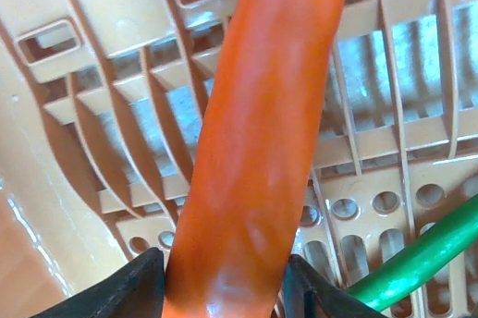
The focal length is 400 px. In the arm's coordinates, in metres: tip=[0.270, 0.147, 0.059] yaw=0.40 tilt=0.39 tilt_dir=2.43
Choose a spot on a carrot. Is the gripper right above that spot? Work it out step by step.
Carrot: at (239, 220)
Going straight down, the gripper lands at: (223, 259)
Gap right in the picture ≈ 0.008 m
Gap up in the picture ≈ 0.027 m
Picture right, in the arm's axes = (cos(yaw), sin(yaw)) = (cos(0.40), sin(0.40)) = (0.921, 0.389)
Picture up, in the arm's axes = (-sin(yaw), cos(yaw)) = (-0.389, 0.921)
Move = gap right · picture right + gap up · picture up = 0.008 · (0.921, 0.389) + 0.027 · (-0.389, 0.921) = (-0.003, 0.028) m
Target = tip + move = (0.270, 0.147) + (-0.003, 0.028) = (0.267, 0.175) m
Distance to move = √((-0.003)² + 0.028²) = 0.028 m
Lined up (within 0.02 m)? 0.028 ≥ 0.02, so no
